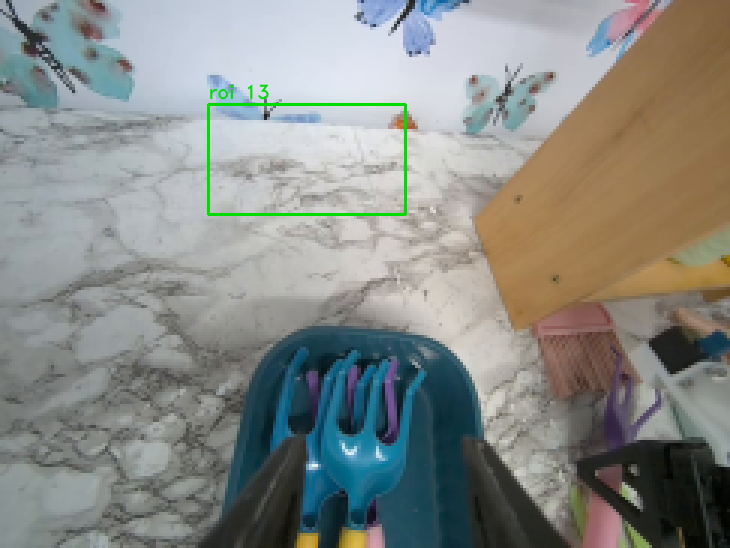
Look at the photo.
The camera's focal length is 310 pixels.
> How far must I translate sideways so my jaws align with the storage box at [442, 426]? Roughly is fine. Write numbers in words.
Right by fifty-one millimetres
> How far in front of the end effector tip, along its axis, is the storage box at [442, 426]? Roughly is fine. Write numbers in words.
One hundred nineteen millimetres
